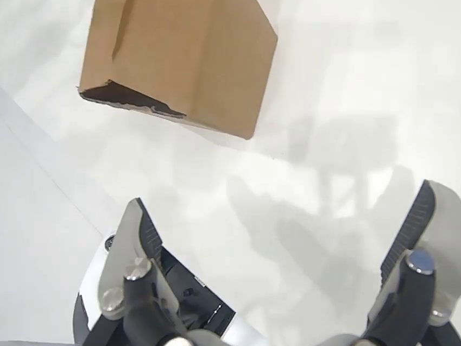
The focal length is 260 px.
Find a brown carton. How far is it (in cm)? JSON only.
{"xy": [181, 42], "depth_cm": 11.9}
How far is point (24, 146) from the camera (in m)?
1.32
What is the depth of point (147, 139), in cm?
23.4
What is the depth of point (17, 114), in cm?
134.5
